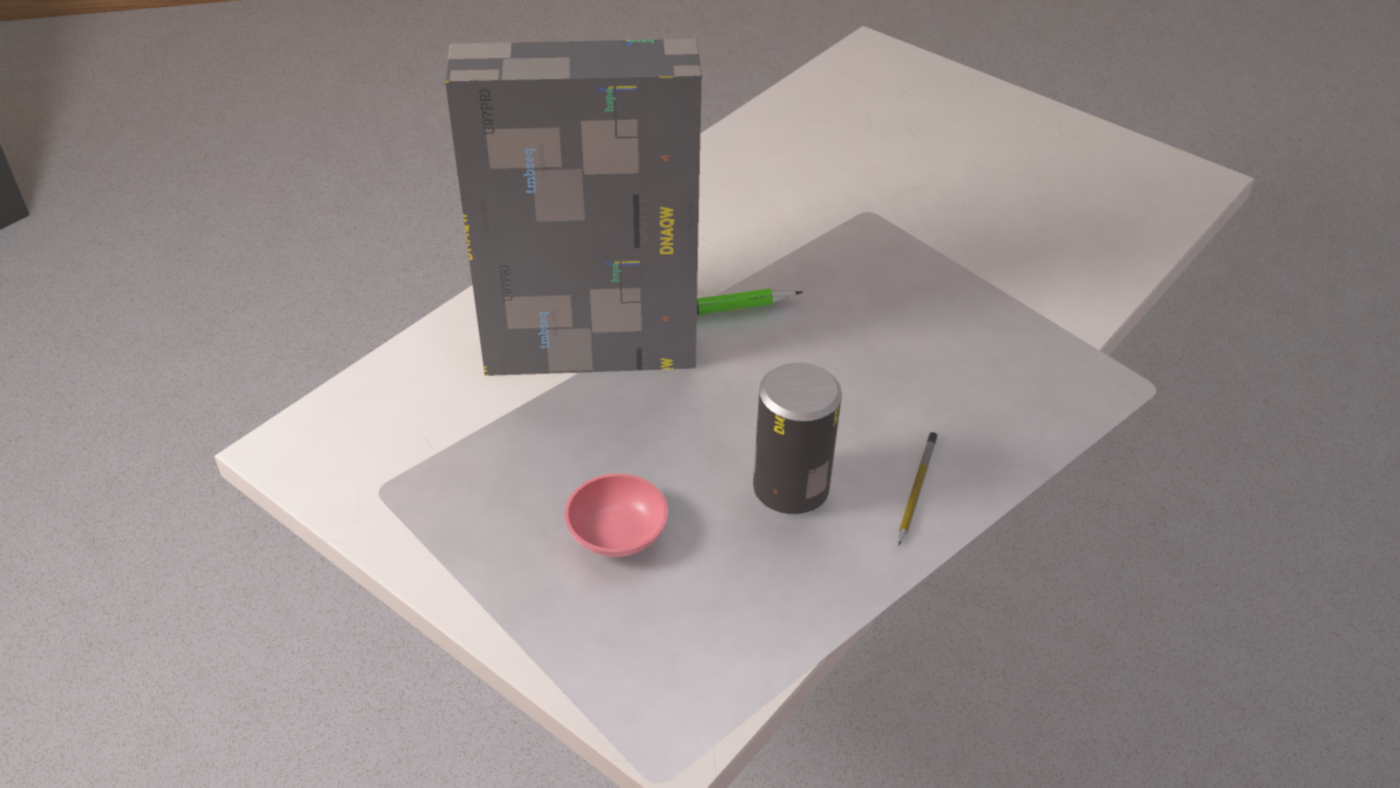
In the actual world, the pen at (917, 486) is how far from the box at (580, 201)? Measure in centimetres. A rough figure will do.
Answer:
38 cm.
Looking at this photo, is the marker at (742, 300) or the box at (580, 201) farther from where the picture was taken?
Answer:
The marker.
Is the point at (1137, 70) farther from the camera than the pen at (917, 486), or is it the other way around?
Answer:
The point at (1137, 70).
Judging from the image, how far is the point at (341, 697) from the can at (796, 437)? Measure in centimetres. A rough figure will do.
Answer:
100 cm.
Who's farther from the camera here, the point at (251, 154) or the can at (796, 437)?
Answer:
The point at (251, 154).
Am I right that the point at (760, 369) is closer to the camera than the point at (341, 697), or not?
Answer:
Yes.
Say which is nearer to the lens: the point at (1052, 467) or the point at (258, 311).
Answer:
The point at (1052, 467).
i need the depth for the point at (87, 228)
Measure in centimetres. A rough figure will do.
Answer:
251 cm.
